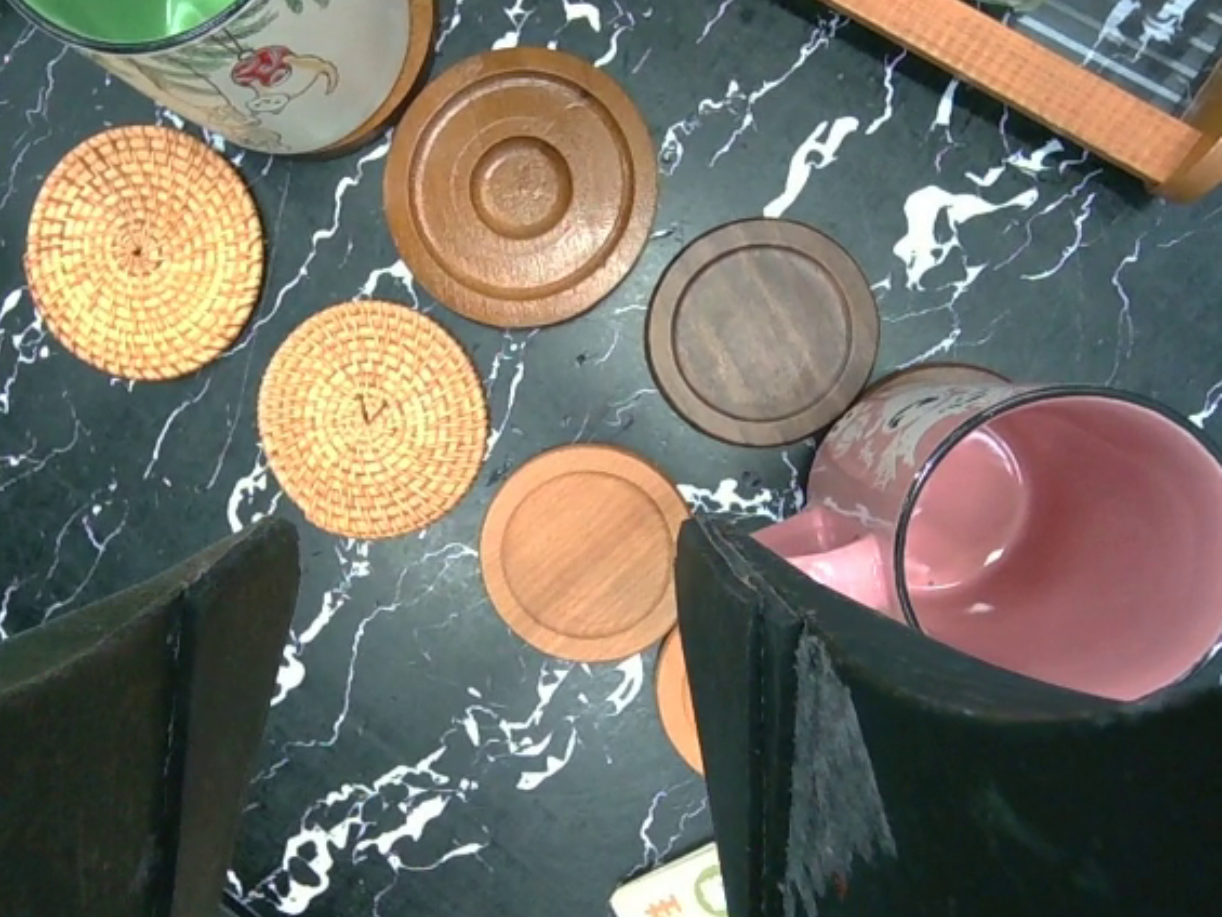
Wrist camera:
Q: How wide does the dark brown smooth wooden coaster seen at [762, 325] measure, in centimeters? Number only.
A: 8.9
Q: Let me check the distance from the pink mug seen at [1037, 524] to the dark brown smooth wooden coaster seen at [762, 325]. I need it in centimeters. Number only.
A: 12.5
